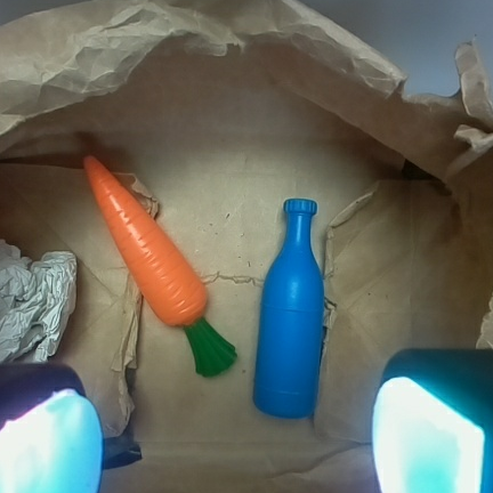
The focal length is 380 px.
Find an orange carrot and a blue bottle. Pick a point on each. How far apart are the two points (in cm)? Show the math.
Orange carrot: pixel (146, 248), depth ≈ 18.3 cm
Blue bottle: pixel (290, 317), depth ≈ 18.5 cm
Offset across the image ≈ 7.8 cm
Depth offset = 18.5 - 18.3 = 0.2 cm
Distance = sqrt(offset across the image^2 + depth offset^2) = sqrt(7.8^2 + 0.2^2) = 7.8 cm
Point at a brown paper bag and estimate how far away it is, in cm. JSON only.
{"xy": [215, 67], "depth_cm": 17.4}
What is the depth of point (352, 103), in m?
0.145
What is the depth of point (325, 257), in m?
0.205
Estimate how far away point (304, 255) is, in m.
0.191
